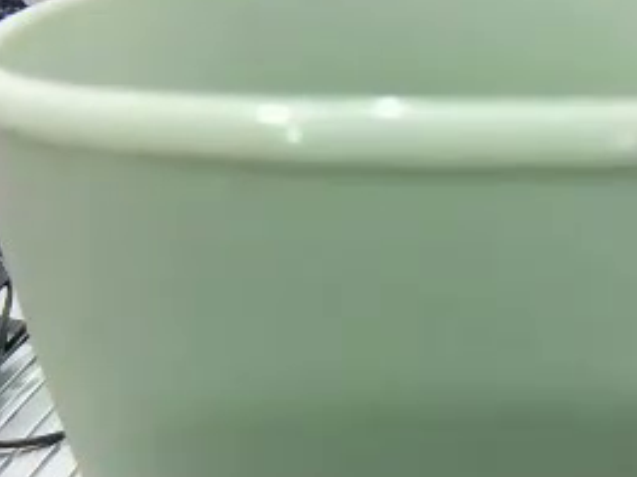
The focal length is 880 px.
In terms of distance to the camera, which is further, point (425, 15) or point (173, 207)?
point (425, 15)

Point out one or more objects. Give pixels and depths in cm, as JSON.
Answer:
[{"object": "tumbler", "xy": [463, 378], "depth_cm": 5.0}]

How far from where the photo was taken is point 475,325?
49 millimetres

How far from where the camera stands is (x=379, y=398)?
52 millimetres

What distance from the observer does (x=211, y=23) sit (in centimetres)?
11.4

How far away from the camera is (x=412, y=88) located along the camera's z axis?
4.92 inches

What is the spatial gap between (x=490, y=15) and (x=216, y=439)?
0.082 metres

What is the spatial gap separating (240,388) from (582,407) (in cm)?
2.1

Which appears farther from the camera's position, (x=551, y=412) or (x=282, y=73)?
(x=282, y=73)

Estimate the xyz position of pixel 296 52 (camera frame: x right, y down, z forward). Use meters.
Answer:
(-0.003, -0.026, 0.121)

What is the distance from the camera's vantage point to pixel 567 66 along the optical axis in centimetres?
11.7

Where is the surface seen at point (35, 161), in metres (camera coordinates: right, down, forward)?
(-0.018, -0.005, 0.055)

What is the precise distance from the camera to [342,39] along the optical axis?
4.81 inches

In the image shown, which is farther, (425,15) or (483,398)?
(425,15)

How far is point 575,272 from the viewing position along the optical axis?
0.046 metres

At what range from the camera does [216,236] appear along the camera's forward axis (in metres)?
0.050

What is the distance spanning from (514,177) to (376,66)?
83 millimetres
